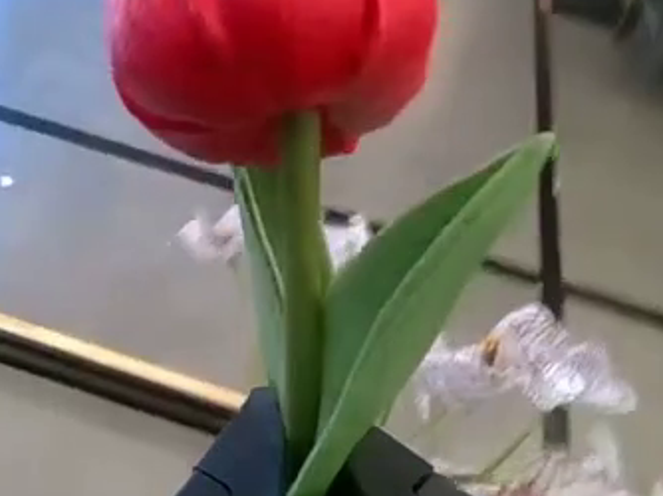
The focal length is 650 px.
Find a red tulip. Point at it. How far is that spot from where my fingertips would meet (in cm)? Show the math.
Where the fingertips would meet: pixel (308, 416), depth ~ 10.9 cm
Red tulip: pixel (263, 36), depth ~ 7.2 cm
Ahead = object depth - fingertip depth = 7.2 - 10.9 = -3.7 cm
Right of the fingertips ~ -0.9 cm
Down from the fingertips ~ -4.9 cm
Distance = sqrt(ahead**2 + right**2 + down**2) = sqrt((-3.7)**2 + (-0.9)**2 + (-4.9)**2) = 6.2 cm
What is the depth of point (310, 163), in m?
0.081
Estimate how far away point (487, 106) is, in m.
2.817
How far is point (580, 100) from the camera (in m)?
3.032
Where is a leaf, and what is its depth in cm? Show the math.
Pixel: (396, 290)
Edge pixels: (337, 275), (433, 339)
Apparent size = sqrt((433 - 337)**2 + (339 - 275)**2) = 115 px
Real size ~ 1.5 cm
Depth = focal length * real size / apparent size = 650 * 1.5 / 115 = 8.5 cm
